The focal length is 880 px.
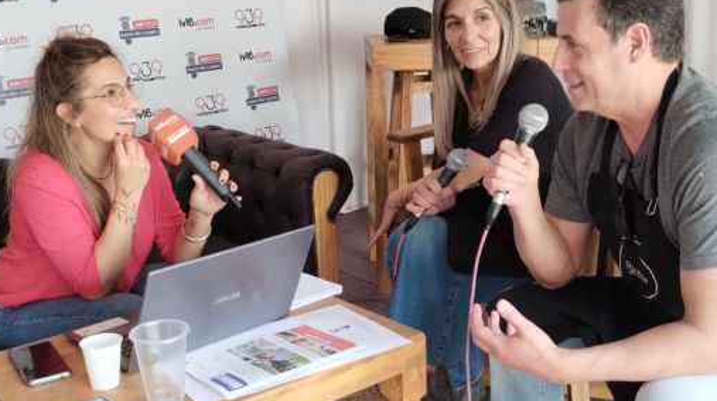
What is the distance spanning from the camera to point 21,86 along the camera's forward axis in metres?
3.43

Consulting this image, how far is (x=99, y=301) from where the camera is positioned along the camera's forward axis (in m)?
2.01

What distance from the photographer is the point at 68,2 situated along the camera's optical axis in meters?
3.56

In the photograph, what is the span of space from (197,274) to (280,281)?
0.23 meters

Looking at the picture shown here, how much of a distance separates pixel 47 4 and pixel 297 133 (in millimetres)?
1324

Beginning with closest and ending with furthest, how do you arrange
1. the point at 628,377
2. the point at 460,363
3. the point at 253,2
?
the point at 628,377, the point at 460,363, the point at 253,2

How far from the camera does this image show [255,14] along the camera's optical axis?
4076 millimetres

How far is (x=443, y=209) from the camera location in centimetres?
230

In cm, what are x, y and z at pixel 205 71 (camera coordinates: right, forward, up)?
(-69, 398, 58)

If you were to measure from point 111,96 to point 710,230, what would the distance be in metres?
1.32

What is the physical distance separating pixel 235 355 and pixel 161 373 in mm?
211

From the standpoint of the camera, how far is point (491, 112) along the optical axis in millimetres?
2235

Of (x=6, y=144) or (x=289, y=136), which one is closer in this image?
(x=6, y=144)

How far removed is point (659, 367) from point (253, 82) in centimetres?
302

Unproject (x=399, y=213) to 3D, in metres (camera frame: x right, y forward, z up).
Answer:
(0.12, 2.49, -0.04)

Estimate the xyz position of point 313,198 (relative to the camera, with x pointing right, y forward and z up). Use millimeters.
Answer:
(-131, 2552, 6)

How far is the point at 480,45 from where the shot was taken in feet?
7.34

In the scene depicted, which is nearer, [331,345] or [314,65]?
[331,345]

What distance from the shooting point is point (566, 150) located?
5.85 feet

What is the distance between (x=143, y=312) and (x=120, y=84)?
2.59ft

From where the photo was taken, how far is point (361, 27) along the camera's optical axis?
449 cm

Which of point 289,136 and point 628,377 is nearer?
point 628,377

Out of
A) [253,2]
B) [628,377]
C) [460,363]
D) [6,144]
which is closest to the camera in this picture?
[628,377]
